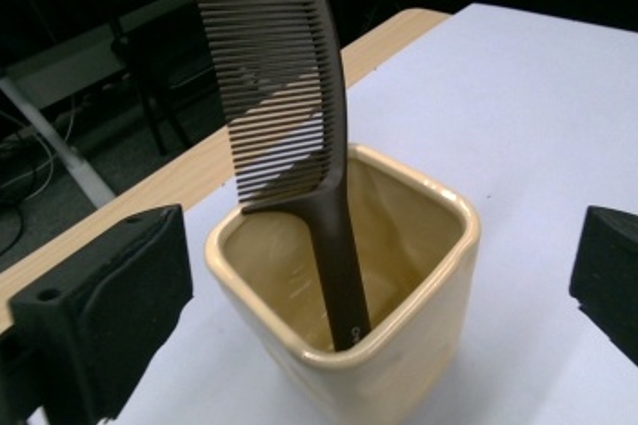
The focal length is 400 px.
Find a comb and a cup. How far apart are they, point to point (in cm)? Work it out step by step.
Comb: pixel (273, 44), depth ~ 14.0 cm
Cup: pixel (368, 382), depth ~ 12.4 cm
Difference across the image ~ 11.8 cm
Depth difference = 14.0 - 12.4 = 1.6 cm
Distance = sqrt(difference across the image**2 + depth difference**2) = sqrt(11.8**2 + 1.6**2) = 11.9 cm
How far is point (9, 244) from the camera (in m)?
1.253
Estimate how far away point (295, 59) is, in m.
0.143
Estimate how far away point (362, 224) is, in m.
0.207
